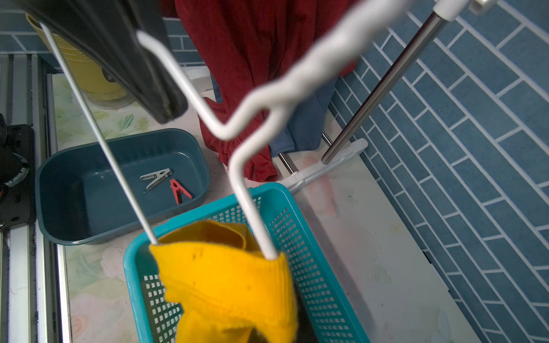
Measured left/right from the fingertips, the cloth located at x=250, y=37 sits five centimetres to the left.
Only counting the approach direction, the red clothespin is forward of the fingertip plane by twenty-eight centimetres.
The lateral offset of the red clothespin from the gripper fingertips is twenty-one centimetres to the left.
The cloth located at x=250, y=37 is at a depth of thirty-six centimetres.
